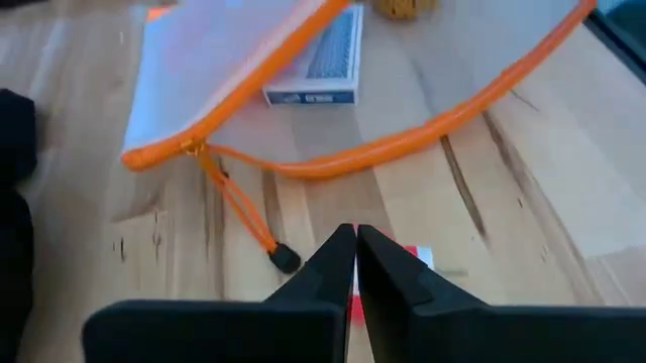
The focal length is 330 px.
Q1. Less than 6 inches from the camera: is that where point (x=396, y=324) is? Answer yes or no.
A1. Yes.

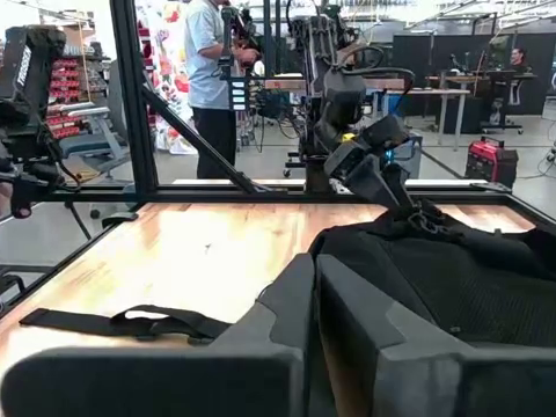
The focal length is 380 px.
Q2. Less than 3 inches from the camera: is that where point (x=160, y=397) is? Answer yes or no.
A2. Yes.

